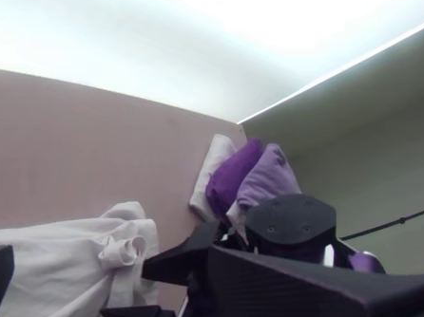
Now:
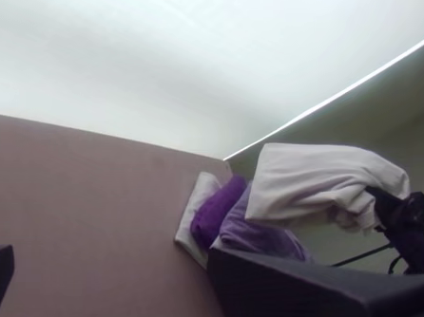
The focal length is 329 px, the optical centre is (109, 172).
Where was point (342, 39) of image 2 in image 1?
[361, 6]
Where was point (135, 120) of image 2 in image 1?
[146, 79]
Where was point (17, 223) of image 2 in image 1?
[23, 187]
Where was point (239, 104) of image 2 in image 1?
[253, 67]
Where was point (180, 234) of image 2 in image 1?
[194, 199]
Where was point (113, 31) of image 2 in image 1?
out of view
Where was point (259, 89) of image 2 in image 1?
[274, 52]
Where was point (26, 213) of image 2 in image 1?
[33, 175]
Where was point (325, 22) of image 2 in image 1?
out of view
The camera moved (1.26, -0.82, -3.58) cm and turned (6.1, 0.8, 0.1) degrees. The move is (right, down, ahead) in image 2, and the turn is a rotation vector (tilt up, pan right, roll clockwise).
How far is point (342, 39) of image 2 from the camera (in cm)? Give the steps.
Match in image 1: (361, 6)
Lens distortion: too large to triangulate
Depth ~ 64.3 cm
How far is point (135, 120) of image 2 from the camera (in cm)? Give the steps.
Match in image 1: (146, 79)
Lens distortion: small
Without the rotation = (146, 79) rotated by (-6.1, -0.8, -0.1) degrees = (140, 116)
Parallax in x = 140 - 135 = 5 px, too small to triangulate
Depth ~ 84.0 cm
